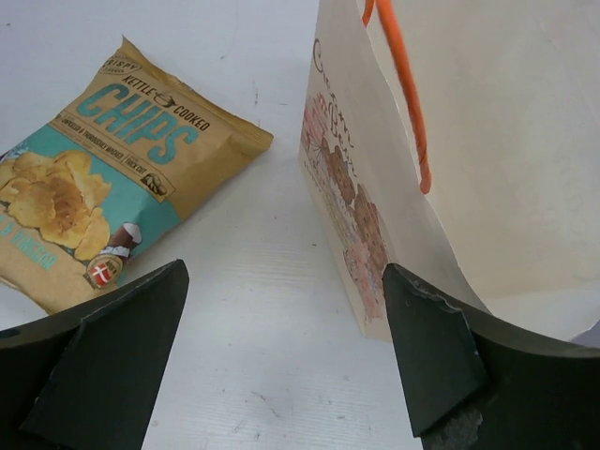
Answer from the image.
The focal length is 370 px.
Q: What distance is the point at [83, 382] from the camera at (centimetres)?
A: Roughly 7.9 cm from the viewpoint.
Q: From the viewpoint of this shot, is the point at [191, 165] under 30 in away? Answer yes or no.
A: yes
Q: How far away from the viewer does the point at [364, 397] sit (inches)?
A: The camera is 14.4 in from the point at [364, 397].
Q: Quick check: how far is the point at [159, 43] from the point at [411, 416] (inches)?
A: Estimated: 19.2 in.
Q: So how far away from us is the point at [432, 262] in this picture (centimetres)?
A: The depth is 15.4 cm.
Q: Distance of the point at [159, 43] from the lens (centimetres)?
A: Maybe 44.8 cm.
